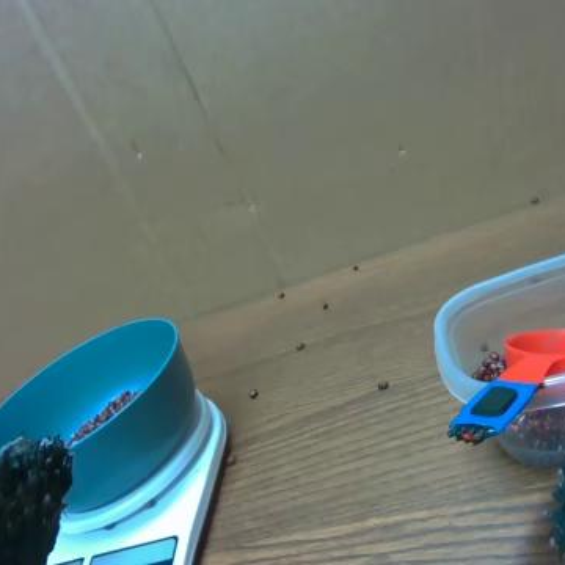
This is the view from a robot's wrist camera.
[request] In gripper-forward terms, how far away is the white scale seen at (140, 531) from the tips (inches)? A rough figure will do. Reply in plain English.
[reply] Around 7 inches forward.
[request] The blue bowl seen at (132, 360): still ahead of the fingertips after they advance 5.4 inches in the direction they face? (Y/N)
[reply] Y
[request] how much sideways and how much vertical for the gripper to target the white scale
[inches] A rough figure will do. Reply in plain English.
[reply] Move the gripper 5 inches left and 9 inches down.
[request] Sideways adjustment for the blue bowl (inches)? A rough figure will do. Reply in plain English.
[reply] From here, 7 inches left.
